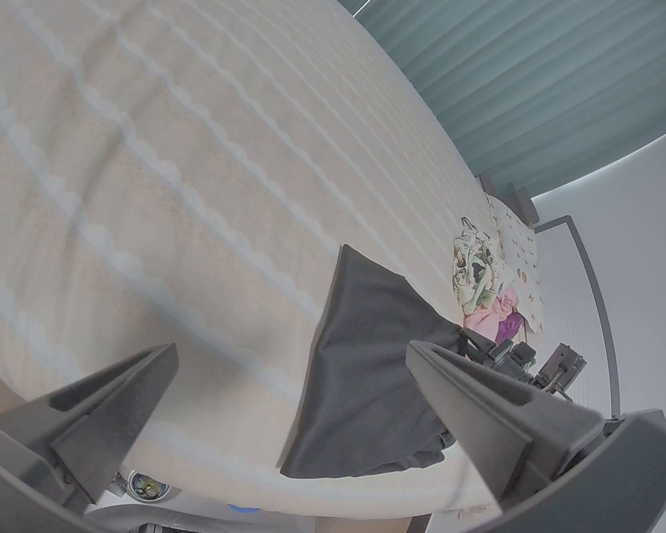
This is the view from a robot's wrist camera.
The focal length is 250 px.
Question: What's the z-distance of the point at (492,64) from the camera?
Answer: 102.3 cm

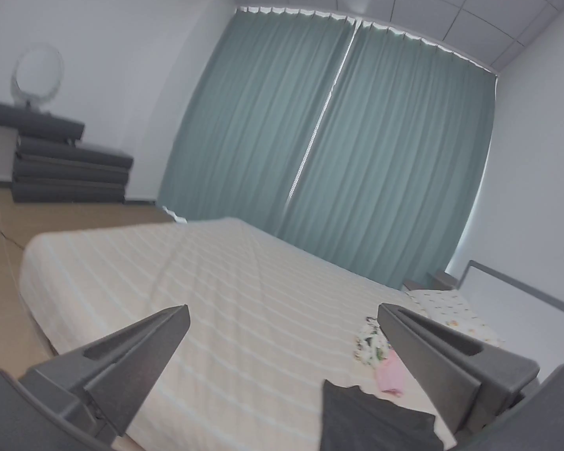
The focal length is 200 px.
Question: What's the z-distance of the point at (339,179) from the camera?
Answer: 181.4 cm

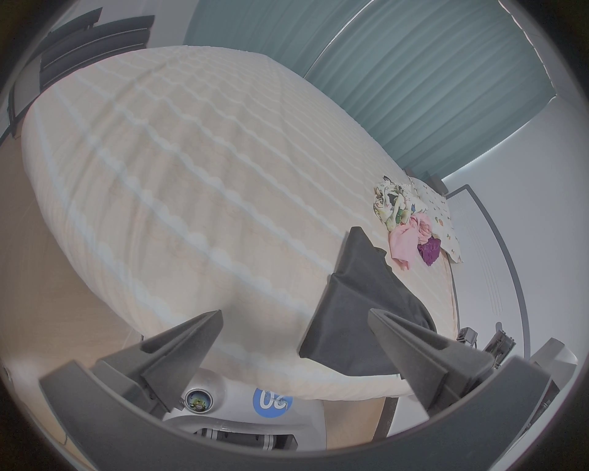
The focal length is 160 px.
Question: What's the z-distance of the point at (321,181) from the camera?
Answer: 33.0 cm

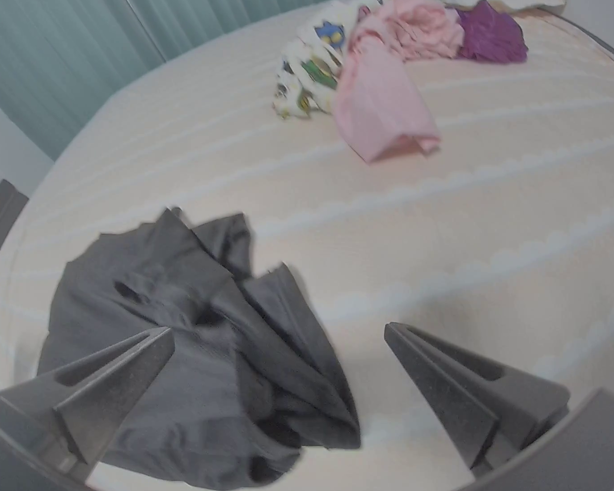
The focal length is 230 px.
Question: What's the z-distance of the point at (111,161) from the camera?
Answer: 36.4 cm

